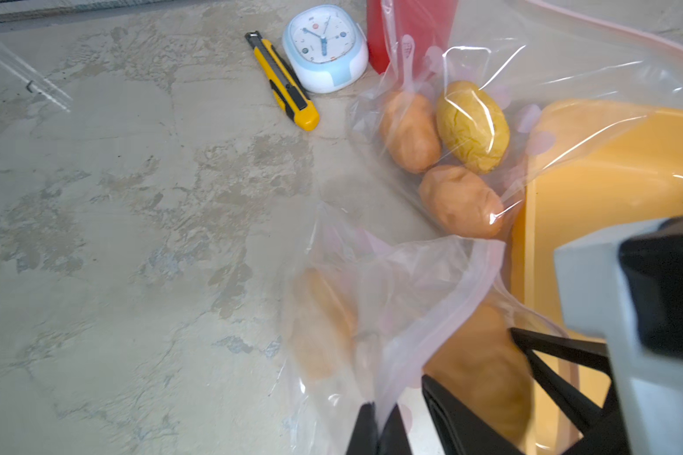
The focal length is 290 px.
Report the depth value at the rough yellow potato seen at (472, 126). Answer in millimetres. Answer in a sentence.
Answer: The estimated depth of the rough yellow potato seen at (472, 126) from the camera is 272 mm.
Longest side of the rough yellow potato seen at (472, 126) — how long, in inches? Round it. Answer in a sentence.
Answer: The longest side of the rough yellow potato seen at (472, 126) is approximately 3 in.
